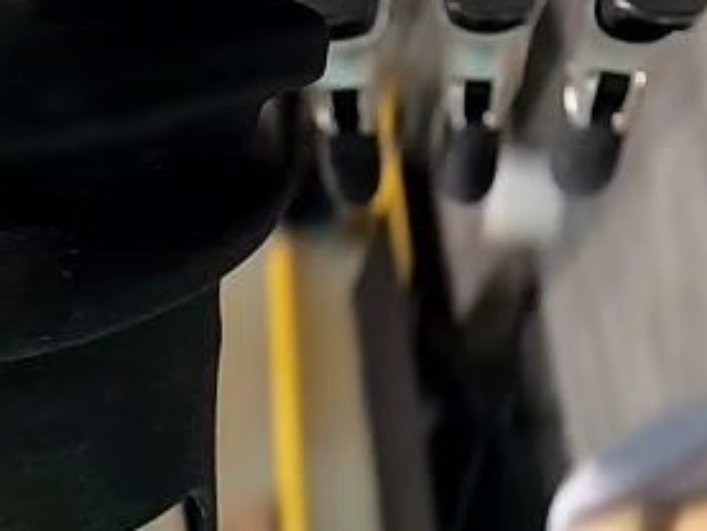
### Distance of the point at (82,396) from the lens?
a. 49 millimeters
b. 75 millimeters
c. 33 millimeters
b

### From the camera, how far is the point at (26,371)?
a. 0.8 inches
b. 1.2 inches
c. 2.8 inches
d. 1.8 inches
c

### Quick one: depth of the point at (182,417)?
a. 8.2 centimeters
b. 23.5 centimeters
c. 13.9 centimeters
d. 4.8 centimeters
a

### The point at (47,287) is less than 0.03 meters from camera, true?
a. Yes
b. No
b

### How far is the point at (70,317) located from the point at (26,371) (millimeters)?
14 millimeters

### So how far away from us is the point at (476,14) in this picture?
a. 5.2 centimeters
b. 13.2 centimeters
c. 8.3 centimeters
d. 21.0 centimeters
b

